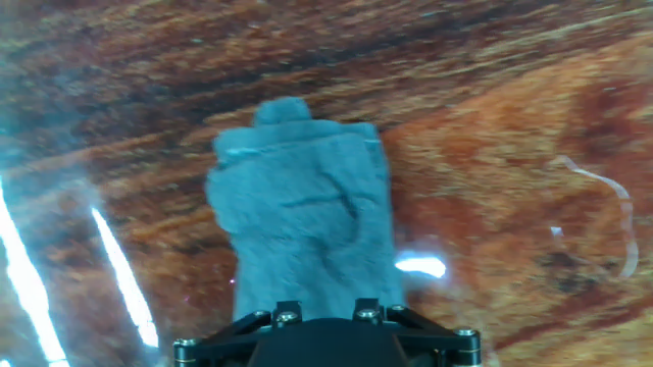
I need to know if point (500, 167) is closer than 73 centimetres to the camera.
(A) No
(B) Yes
(B) Yes
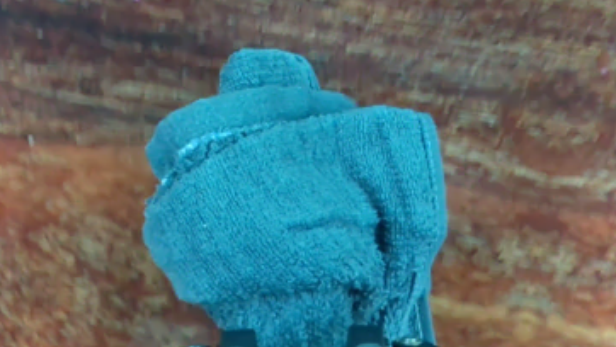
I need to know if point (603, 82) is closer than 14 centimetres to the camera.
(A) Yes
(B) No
(B) No
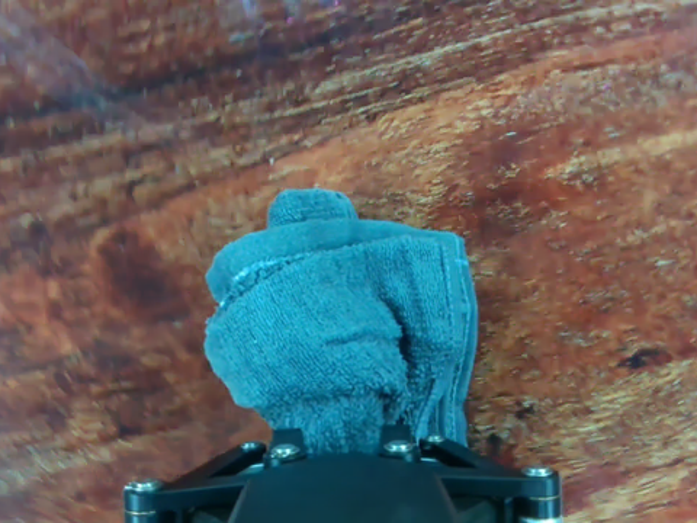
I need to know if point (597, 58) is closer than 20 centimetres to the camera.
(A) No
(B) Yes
(A) No
